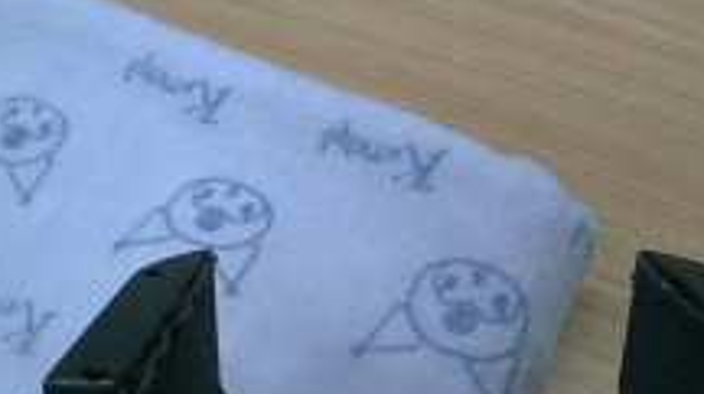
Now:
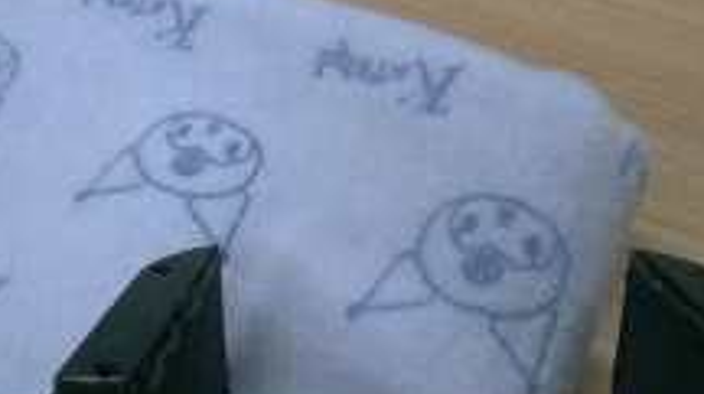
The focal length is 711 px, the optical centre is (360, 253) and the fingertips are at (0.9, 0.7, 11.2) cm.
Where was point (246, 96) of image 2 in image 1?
[260, 164]
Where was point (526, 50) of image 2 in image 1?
[498, 134]
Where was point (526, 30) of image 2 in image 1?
[497, 109]
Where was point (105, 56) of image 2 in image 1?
[143, 127]
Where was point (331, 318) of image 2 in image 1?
[339, 354]
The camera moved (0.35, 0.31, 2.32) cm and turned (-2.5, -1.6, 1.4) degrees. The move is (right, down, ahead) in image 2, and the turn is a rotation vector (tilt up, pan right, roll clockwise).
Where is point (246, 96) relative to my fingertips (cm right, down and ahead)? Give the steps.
In image 1: (260, 164)
Lens distortion: small
Corrected for the turn = (260, 164) rotated by (2.5, 1.6, -1.4) degrees = (277, 135)
Parallax in y = 135 - 96 = 39 px
Pixels from centre = 135 - 253 = -118 px
Depth = (focal length × move down - pixels from centre × move ahead) / parallax = (711 × 0.31 - (-118) × 2.32) / 39 = (220.41 - (-273.76)) / 39 = 494.17 / 39 = 12.7 cm
Right of the camera = (x - centre x) × depth / focal length = (246 - 360) × 12.7 / 711 = -2.0 cm
Down from the camera = (y - centre y) × depth / focal length = (96 - 253) × 12.7 / 711 = -2.8 cm
Offset = (right, down, depth) - fingertips = (-2.0, -2.8, 12.7) - (0.9, 0.7, 11.2) = (-2.9, -3.5, 1.5) cm
Would closing now pinch that exact spot? no
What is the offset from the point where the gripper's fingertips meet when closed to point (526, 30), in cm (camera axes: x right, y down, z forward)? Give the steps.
In image 1: (497, 109)
Lens distortion: small
Corrected for the turn = (497, 109) rotated by (2.5, 1.6, -1.4) degrees = (515, 72)
Parallax in y = 72 - 30 = 42 px
Pixels from centre = 72 - 253 = -181 px
Depth = (focal length × move down - pixels from centre × move ahead) / parallax = (711 × 0.31 - (-181) × 2.32) / 42 = (220.41 - (-419.92)) / 42 = 640.33 / 42 = 15.2 cm
Right of the camera = (x - centre x) × depth / focal length = (526 - 360) × 15.2 / 711 = 3.5 cm
Down from the camera = (y - centre y) × depth / focal length = (30 - 253) × 15.2 / 711 = -4.8 cm
Offset = (right, down, depth) - fingertips = (3.5, -4.8, 15.2) - (0.9, 0.7, 11.2) = (2.6, -5.5, 4.0) cm
Would closing now pinch that exact spot? no
